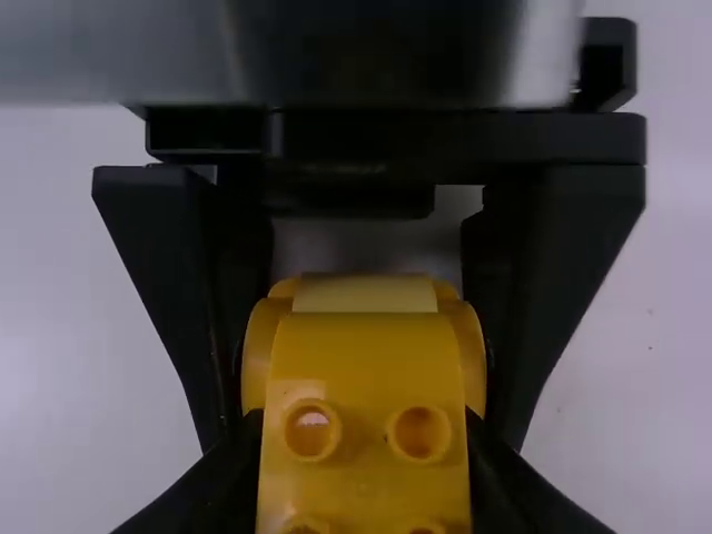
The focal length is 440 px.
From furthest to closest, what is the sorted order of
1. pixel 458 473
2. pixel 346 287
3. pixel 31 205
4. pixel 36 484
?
pixel 31 205
pixel 36 484
pixel 346 287
pixel 458 473

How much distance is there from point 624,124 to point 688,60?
0.491 ft

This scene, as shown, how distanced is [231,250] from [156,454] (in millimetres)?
67

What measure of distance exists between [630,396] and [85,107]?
0.21 metres

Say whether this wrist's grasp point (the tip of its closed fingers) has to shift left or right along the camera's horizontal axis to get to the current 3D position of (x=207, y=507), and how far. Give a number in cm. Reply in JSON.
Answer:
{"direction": "left", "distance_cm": 2.1}

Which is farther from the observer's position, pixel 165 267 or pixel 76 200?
pixel 76 200

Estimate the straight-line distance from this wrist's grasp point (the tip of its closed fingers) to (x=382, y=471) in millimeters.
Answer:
29

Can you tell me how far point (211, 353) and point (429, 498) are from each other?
49mm

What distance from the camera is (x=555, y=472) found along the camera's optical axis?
118mm

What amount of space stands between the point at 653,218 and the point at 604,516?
96mm

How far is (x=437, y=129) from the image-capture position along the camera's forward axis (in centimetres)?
7.1

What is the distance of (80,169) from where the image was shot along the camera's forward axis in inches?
6.13

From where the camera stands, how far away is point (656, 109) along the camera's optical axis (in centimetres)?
16.3

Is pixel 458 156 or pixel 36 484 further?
pixel 36 484

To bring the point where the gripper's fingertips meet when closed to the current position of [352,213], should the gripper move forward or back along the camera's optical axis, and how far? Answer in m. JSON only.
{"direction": "forward", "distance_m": 0.032}

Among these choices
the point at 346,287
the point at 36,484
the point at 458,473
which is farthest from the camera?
the point at 36,484

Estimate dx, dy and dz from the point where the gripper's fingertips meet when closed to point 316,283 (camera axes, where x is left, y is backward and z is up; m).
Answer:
(0.010, -0.002, 0.032)

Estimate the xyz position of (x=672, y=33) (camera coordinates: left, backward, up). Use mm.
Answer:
(-129, -177, 98)

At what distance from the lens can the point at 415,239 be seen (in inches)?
5.66

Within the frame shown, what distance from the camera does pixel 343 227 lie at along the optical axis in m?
0.15

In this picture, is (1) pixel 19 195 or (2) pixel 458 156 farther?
(1) pixel 19 195

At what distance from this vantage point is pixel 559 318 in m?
0.08

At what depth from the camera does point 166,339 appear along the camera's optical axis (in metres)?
0.09

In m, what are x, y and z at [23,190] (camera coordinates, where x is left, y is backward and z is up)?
(0.118, -0.152, 0.029)

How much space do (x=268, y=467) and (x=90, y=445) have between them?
0.277 ft

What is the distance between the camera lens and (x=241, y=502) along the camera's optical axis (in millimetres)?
71

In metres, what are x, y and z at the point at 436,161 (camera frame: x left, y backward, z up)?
(-0.013, -0.073, 0.019)
